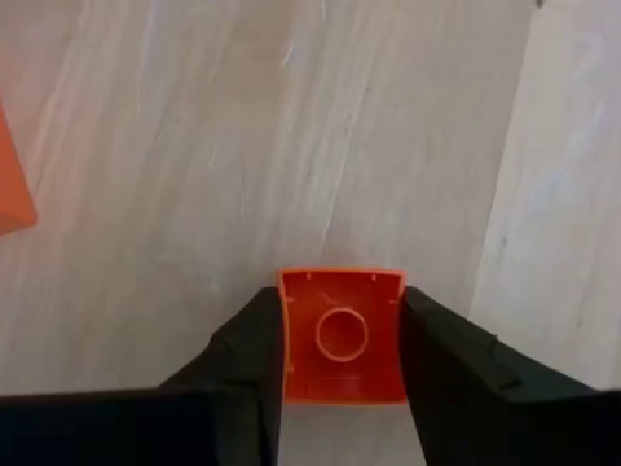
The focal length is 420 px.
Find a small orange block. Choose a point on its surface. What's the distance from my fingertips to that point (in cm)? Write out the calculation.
Where the fingertips would meet: pixel (345, 305), depth ≈ 10.9 cm
Small orange block: pixel (340, 302), depth ≈ 10.6 cm
Ahead = object depth − fingertip depth = 10.6 − 10.9 = -0.3 cm
Right of the fingertips ≈ -0.1 cm
Down from the fingertips ≈ -0.1 cm
Distance = √(ahead² + right² + down²) = √((-0.3)² + (-0.1)² + (-0.1)²) = 0.3 cm
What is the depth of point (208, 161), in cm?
12.7
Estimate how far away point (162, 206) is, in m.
0.124
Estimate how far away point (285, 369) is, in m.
0.100
